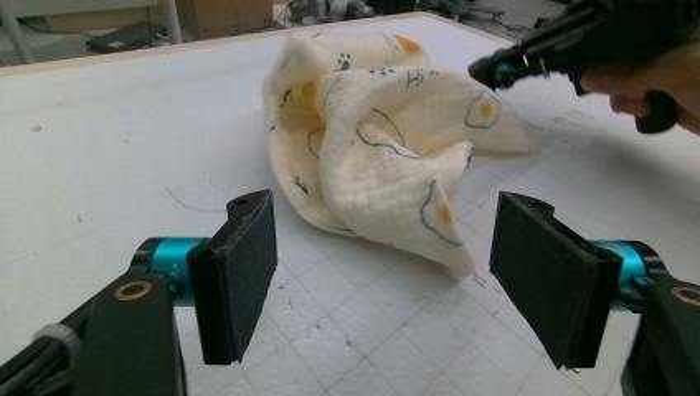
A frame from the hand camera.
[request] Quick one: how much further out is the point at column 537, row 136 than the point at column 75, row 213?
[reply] ~11.7 cm.
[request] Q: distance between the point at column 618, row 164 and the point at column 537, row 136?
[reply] ~6.3 cm.
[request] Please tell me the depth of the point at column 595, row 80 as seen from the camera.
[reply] ~24.9 cm.
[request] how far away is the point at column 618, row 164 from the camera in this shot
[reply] ~28.0 cm.
